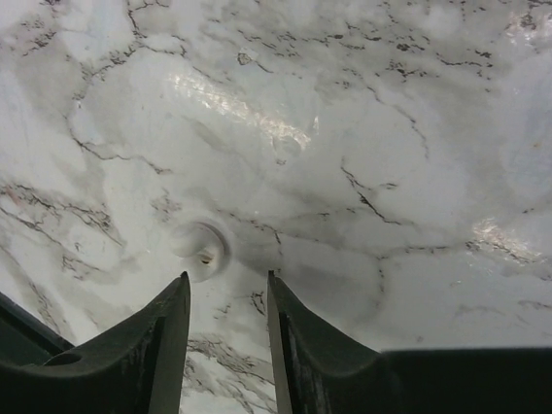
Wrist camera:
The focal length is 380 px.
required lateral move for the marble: Right.
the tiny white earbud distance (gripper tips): 1.3 in.
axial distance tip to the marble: 1.0 in.
